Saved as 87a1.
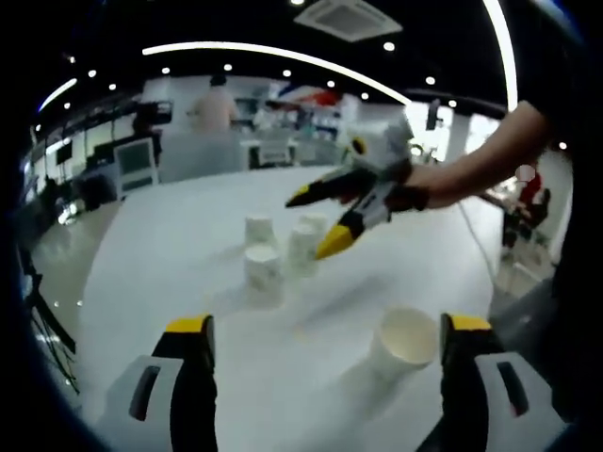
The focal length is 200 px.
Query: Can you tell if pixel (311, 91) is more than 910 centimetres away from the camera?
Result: no
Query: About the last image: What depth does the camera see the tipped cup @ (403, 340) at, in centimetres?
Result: ~16.0 centimetres
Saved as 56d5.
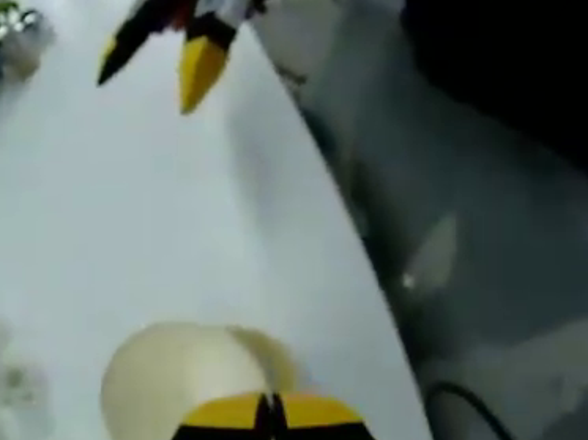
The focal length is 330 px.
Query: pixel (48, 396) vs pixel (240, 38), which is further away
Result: pixel (240, 38)
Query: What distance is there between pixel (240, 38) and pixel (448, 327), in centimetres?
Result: ~43.1 centimetres
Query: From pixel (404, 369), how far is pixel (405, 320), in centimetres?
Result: ~4.9 centimetres
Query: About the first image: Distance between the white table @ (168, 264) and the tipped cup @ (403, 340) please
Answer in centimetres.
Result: ~42.9 centimetres
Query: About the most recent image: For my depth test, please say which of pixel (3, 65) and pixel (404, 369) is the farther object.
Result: pixel (3, 65)
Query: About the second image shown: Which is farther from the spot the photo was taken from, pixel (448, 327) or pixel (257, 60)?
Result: pixel (257, 60)
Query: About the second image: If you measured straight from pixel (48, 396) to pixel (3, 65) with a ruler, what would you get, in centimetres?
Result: ~63.4 centimetres
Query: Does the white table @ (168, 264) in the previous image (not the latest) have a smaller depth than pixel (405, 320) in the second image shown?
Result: no
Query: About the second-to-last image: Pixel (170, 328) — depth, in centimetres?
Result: ~6.8 centimetres
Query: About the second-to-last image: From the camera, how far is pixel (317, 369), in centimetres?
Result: ~20.9 centimetres
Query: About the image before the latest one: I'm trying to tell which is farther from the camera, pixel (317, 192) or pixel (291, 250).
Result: pixel (291, 250)
